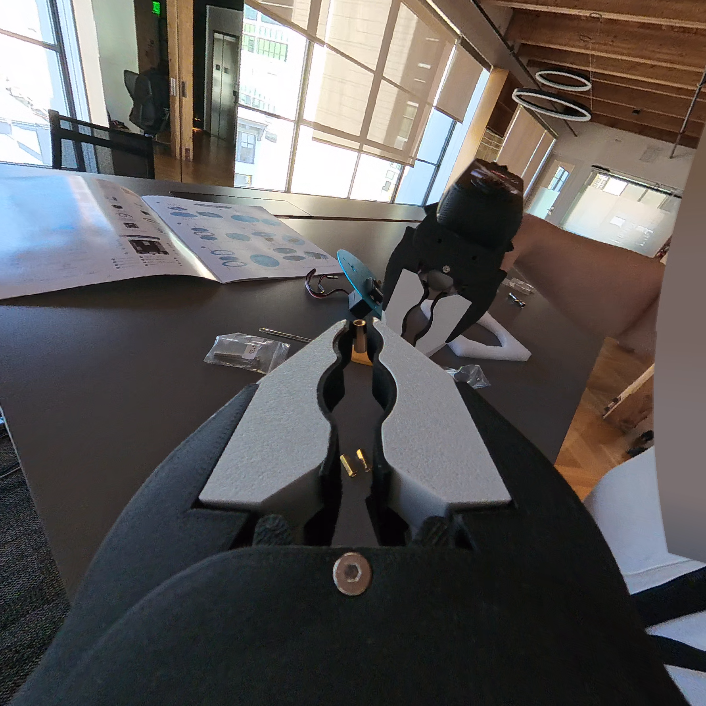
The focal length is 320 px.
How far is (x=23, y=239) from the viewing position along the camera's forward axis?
0.319 metres

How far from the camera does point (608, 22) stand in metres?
4.186

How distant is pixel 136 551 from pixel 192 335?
252 mm

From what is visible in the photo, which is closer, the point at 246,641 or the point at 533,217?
the point at 246,641

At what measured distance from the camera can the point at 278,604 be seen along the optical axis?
0.047m

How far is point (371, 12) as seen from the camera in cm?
362.3

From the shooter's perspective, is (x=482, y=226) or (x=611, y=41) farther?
(x=611, y=41)

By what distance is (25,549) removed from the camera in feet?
3.436

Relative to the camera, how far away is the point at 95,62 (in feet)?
6.942

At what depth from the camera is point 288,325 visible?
338mm

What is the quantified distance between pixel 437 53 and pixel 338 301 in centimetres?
609.4

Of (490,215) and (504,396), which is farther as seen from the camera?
(504,396)

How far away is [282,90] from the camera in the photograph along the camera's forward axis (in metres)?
3.517

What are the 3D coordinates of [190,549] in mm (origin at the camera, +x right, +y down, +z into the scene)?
(-29, 35, 58)

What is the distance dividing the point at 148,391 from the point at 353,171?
540.5cm

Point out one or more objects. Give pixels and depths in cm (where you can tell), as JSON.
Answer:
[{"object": "small brass standoff", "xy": [359, 330]}, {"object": "dark table", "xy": [105, 382], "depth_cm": 22.1}, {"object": "open booklet", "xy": [236, 238], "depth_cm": 47.9}]

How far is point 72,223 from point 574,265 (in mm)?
536

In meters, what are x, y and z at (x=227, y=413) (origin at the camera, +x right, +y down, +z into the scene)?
(-0.034, 0.016, 0.087)
